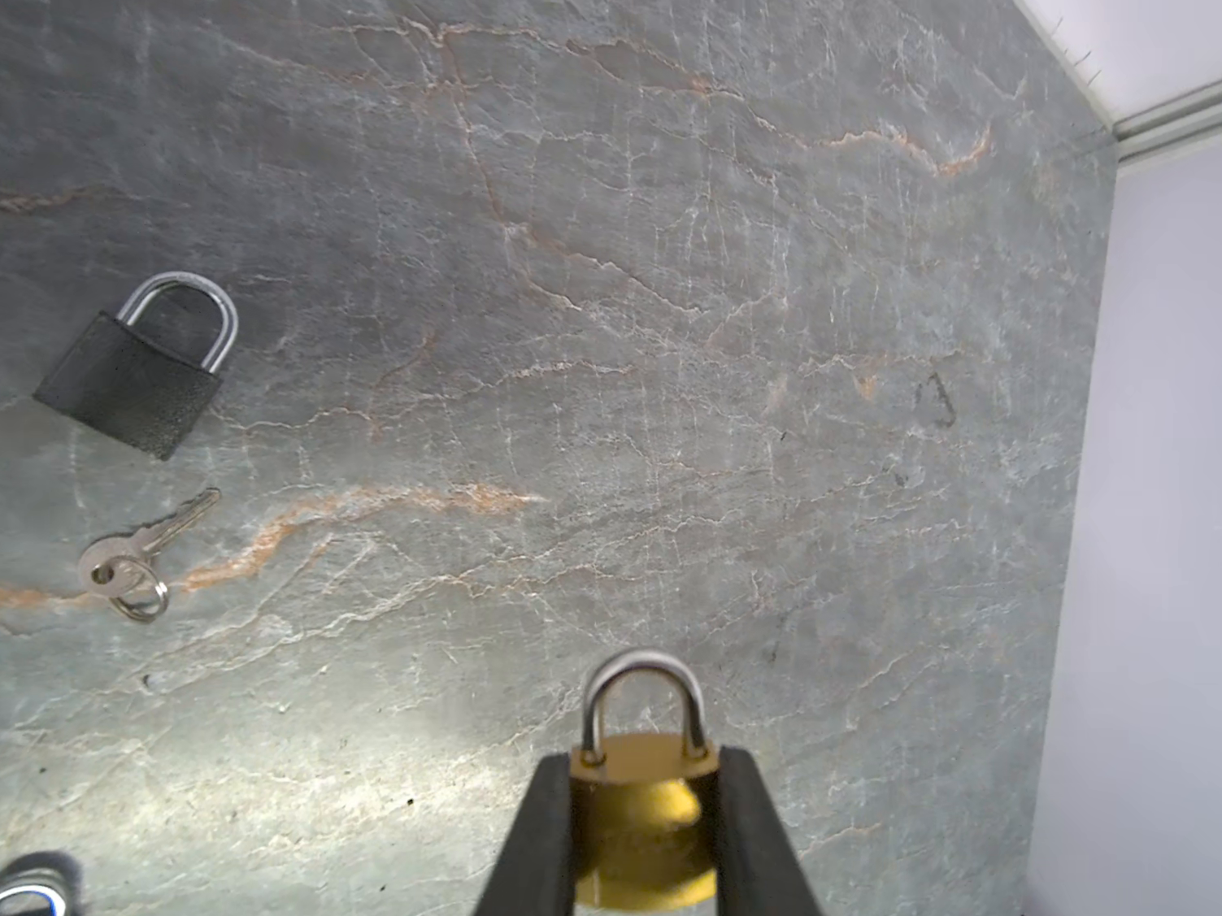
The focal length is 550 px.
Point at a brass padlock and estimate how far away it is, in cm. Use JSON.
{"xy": [646, 803], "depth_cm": 7.9}
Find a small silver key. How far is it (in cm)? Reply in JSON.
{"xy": [110, 573], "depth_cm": 16.2}
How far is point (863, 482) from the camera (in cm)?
34.0
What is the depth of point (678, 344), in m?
0.27
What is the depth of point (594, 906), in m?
0.06
